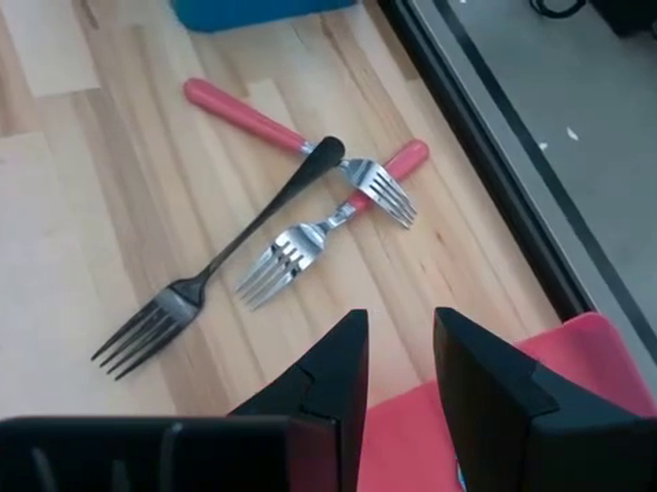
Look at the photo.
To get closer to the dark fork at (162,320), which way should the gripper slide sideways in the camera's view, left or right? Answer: left
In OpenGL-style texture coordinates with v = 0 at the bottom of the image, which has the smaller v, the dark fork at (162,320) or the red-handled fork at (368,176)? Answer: the dark fork
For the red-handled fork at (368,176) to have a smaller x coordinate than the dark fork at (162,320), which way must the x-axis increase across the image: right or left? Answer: left
